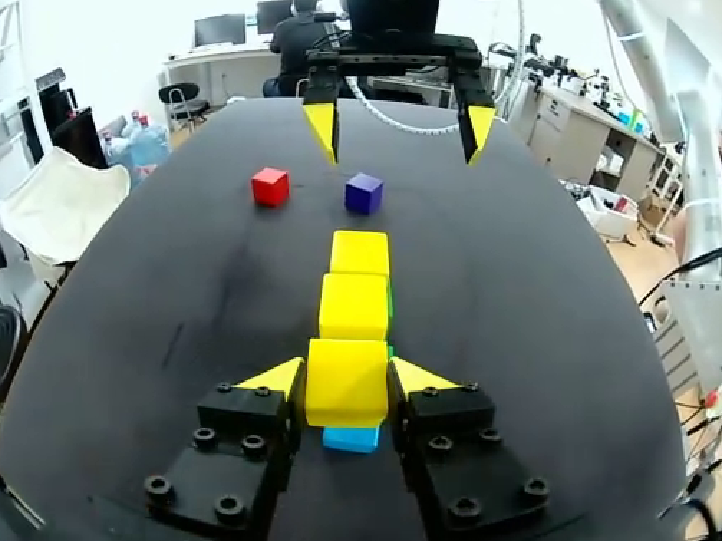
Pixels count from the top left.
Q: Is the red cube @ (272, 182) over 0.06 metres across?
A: No.
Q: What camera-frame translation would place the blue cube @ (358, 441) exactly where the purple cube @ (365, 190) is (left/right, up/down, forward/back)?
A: 0.014 metres to the right, 0.165 metres up, 0.171 metres forward.
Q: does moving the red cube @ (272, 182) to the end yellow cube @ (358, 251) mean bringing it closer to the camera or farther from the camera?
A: Closer.
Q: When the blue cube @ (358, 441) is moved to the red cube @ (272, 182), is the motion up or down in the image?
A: Up.
